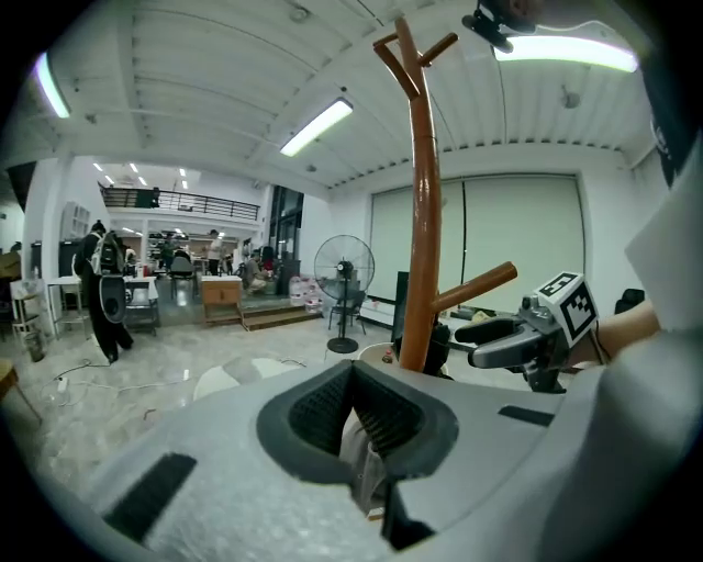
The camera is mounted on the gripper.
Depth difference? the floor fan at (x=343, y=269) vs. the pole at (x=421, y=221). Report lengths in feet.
6.1

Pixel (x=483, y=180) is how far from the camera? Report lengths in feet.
6.3

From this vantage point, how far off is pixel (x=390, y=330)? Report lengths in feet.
9.1

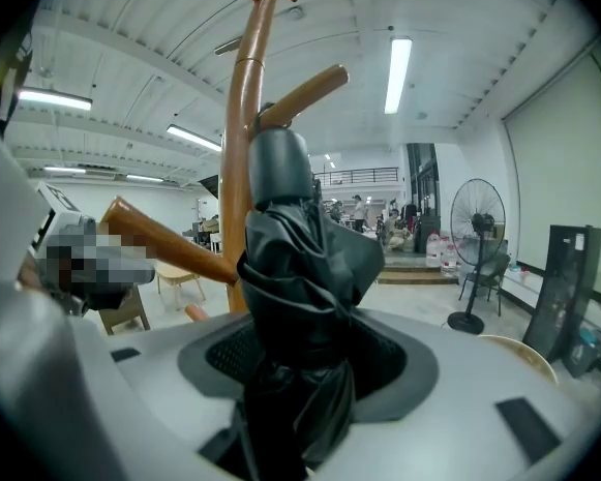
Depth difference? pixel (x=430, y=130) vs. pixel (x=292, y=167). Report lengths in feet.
6.7

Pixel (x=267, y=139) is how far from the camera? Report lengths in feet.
0.3

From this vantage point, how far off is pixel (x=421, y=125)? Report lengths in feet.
6.9

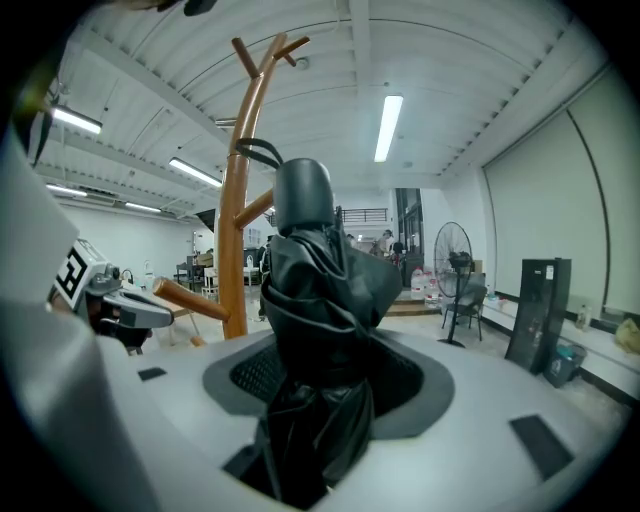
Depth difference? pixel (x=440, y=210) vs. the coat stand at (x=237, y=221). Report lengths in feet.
9.5

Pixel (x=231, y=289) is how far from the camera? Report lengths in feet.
0.5

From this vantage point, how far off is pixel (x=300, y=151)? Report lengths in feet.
7.5

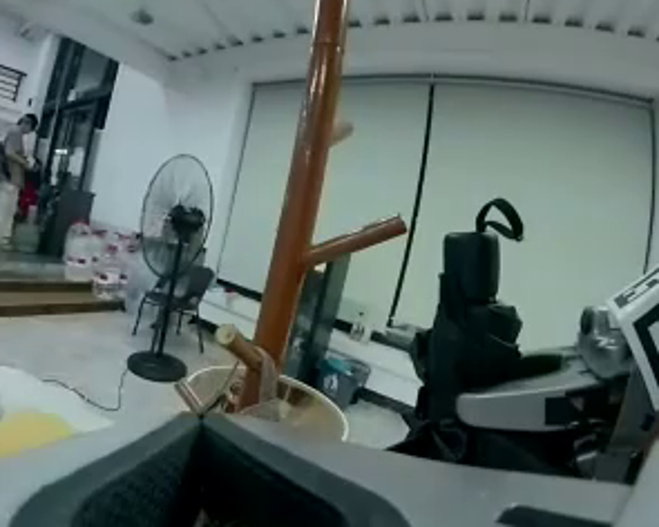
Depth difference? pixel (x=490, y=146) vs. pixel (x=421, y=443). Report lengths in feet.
7.9

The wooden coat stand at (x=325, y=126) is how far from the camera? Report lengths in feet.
1.0

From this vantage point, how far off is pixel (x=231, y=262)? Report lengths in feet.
11.0

